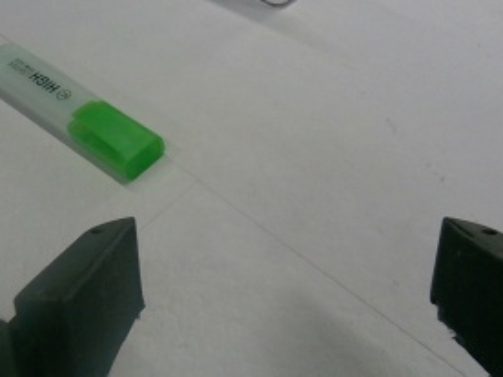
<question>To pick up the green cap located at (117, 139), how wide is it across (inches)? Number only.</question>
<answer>0.9</answer>
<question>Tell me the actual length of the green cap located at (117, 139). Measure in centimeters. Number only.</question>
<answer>4.3</answer>
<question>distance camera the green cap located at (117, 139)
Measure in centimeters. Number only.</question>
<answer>17.4</answer>
